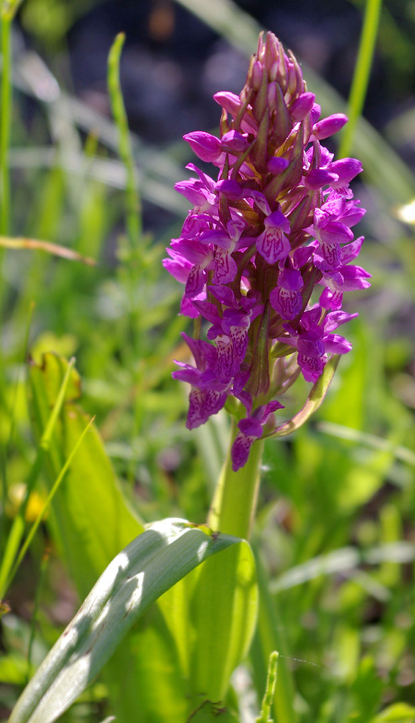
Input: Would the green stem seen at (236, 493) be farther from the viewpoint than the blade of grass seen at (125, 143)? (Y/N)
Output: N
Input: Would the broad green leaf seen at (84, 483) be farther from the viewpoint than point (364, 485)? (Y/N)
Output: N
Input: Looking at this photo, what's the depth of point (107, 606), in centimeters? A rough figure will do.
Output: 15
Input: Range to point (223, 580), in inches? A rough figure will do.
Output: 7
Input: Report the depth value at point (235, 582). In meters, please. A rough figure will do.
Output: 0.18
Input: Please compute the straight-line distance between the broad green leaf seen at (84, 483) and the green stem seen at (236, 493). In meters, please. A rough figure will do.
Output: 0.03
